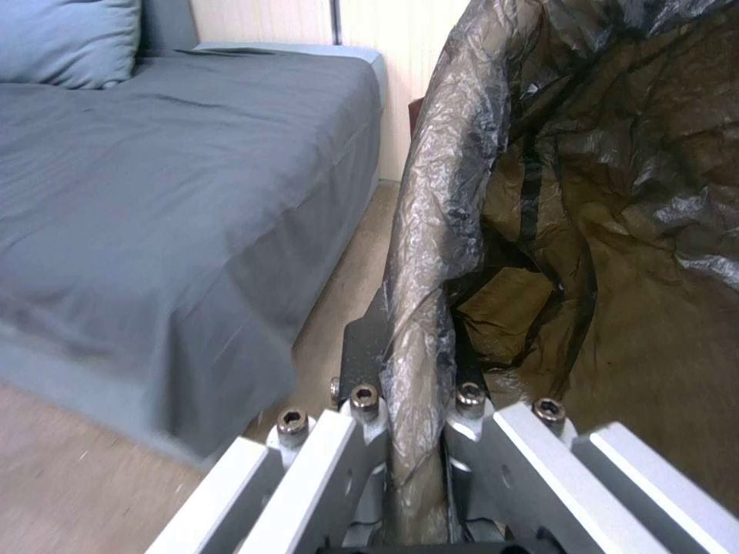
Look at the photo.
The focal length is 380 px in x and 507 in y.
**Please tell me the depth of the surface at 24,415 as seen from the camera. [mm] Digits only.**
613

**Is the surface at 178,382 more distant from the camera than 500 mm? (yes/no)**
no

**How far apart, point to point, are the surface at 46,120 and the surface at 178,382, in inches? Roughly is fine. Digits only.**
21

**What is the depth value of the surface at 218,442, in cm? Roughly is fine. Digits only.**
43

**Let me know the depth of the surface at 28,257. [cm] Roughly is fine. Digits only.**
38

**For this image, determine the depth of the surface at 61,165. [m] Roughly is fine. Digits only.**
0.52

